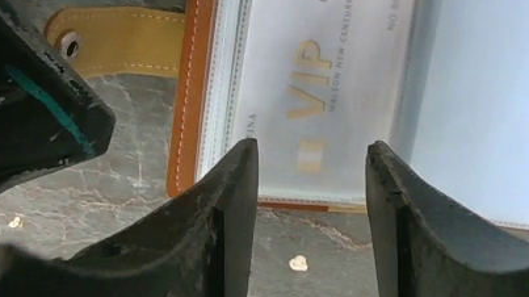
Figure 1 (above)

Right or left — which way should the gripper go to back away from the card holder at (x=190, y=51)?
right

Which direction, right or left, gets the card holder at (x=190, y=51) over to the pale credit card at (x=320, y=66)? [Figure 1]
right

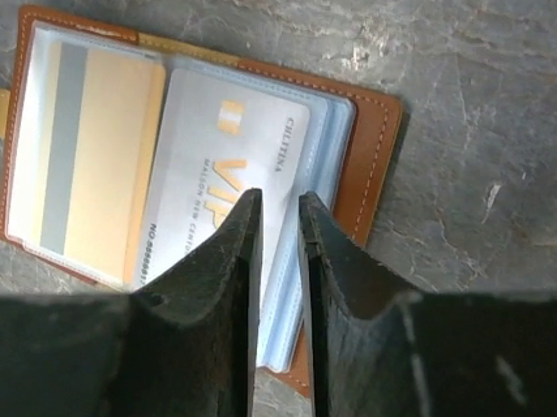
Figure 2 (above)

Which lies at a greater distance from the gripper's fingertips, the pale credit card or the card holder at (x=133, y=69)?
card holder

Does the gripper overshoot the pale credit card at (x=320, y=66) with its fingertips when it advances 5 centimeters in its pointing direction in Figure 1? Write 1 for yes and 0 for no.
1

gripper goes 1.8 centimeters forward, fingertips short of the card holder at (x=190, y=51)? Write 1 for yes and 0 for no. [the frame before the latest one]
1

